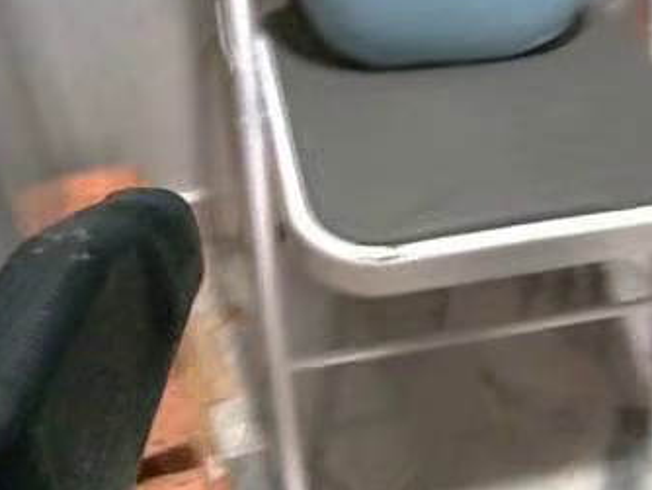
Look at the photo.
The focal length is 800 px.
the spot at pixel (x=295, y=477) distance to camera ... 818 mm.
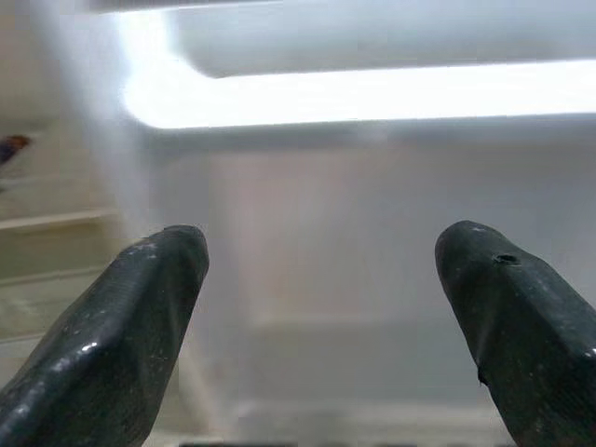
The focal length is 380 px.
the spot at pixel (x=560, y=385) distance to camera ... 58 mm.
